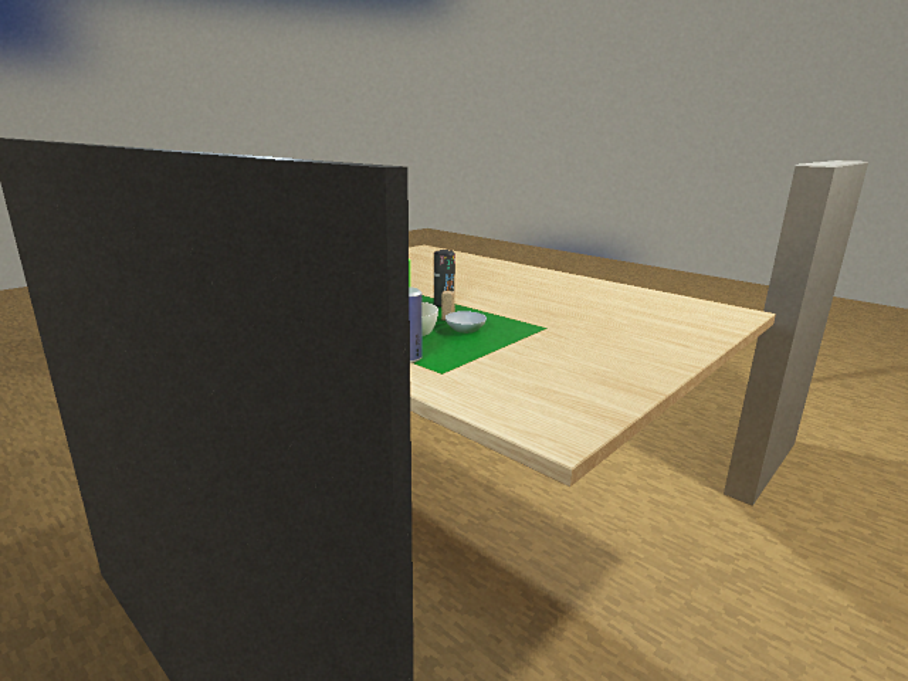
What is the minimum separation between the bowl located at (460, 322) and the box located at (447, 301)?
0.016 m
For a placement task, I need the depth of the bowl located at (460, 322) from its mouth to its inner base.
0.021 m
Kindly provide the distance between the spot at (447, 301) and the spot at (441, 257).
0.130 m
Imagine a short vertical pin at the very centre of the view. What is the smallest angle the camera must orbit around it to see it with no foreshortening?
20°
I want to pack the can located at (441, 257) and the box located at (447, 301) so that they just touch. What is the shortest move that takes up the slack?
0.077 m
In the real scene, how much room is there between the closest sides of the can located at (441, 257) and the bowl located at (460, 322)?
0.118 m
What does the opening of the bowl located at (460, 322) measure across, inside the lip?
0.088 m
